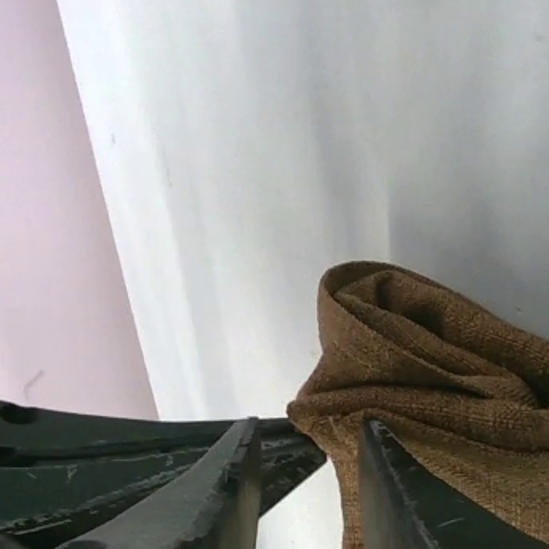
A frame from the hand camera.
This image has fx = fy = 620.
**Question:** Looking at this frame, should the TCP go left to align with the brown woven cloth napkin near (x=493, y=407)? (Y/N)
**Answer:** N

